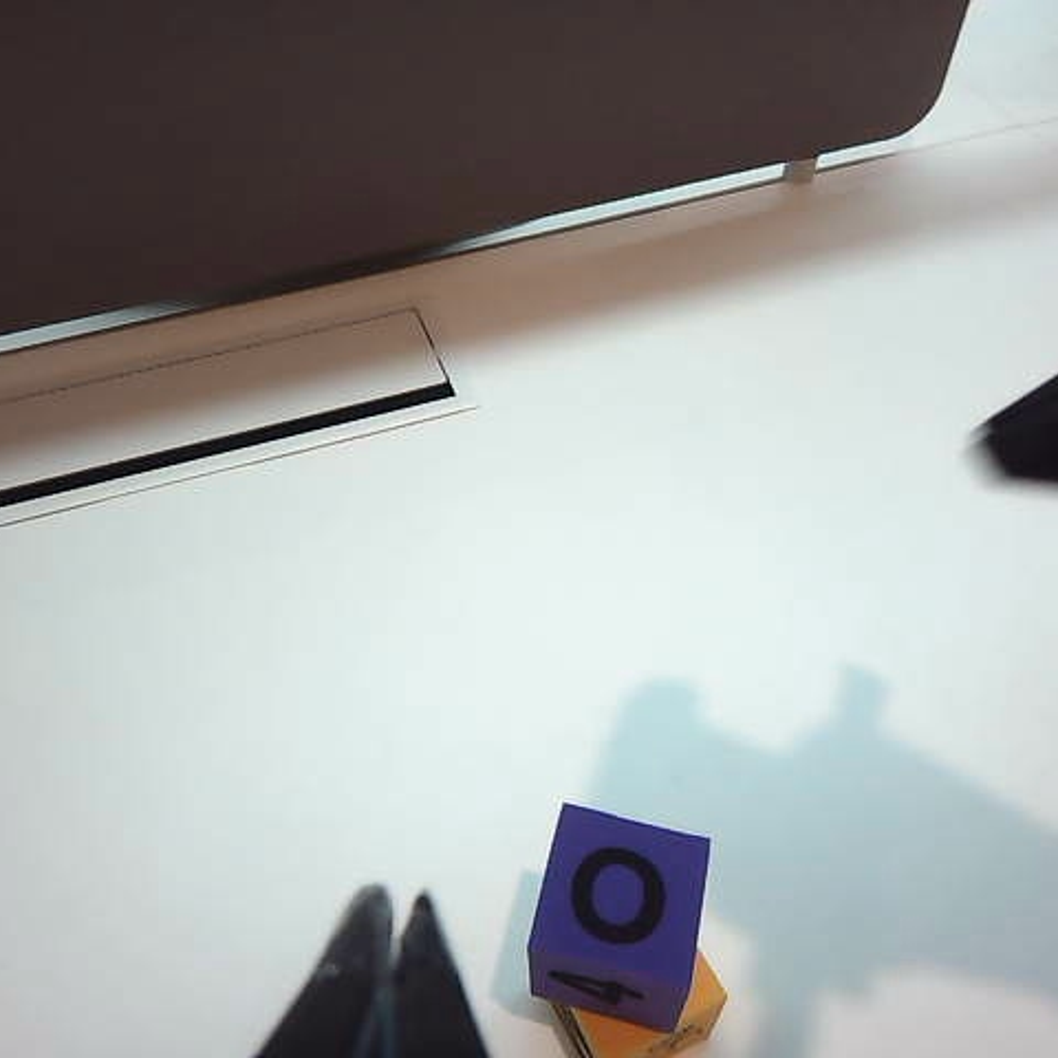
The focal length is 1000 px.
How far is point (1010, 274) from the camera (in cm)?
69.5
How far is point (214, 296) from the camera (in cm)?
71.2
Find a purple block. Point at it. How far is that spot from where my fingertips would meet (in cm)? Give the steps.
Where the fingertips would meet: at (396, 932), depth ≈ 9.5 cm
Purple block: at (611, 948), depth ≈ 31.5 cm
Forward = object depth − fingertip depth = 31.5 − 9.5 = 22.0 cm
Right of the fingertips ≈ 4.6 cm
Down from the fingertips ≈ 9.3 cm
Distance = √(forward² + right² + down²) = √(22.0² + 4.6² + 9.3²) = 24.3 cm
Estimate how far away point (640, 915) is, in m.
0.321
